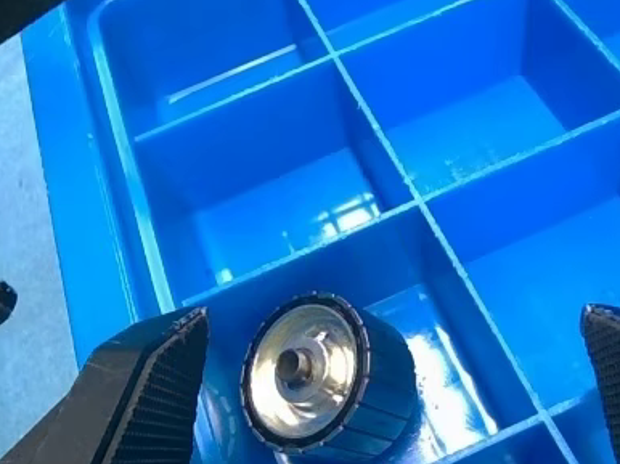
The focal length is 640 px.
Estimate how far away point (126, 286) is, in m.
0.126
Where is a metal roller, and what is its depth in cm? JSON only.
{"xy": [328, 376], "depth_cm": 13.0}
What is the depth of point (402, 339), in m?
0.142
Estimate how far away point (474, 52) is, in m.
0.177
